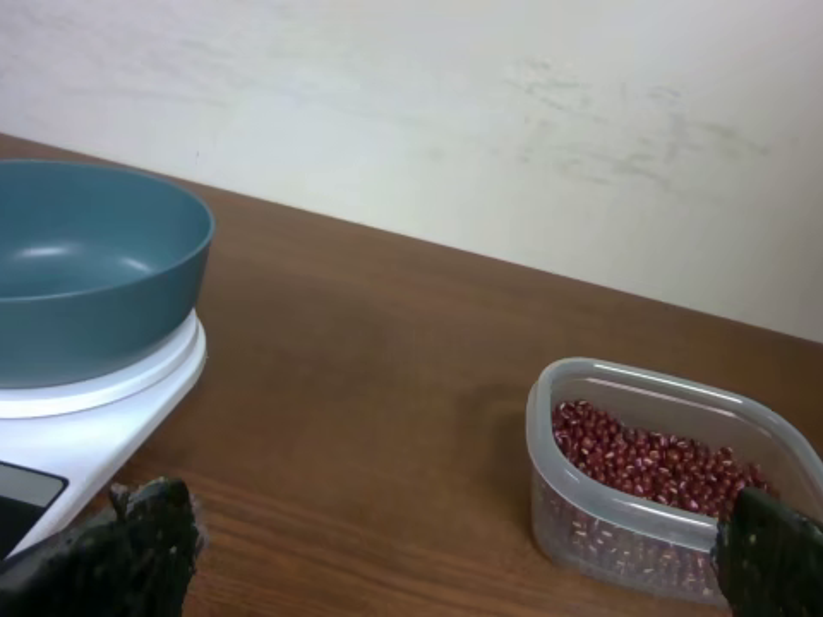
Is the scale near [26, 448] sitting left or right of the fingertips?

Left.

Would the gripper still be short of the scale near [26, 448] after advancing 8 cm in the direction it points?

Yes.

What's the fingertip-to-target distance if the target is the bowl near [67, 242]?

36.9 cm.

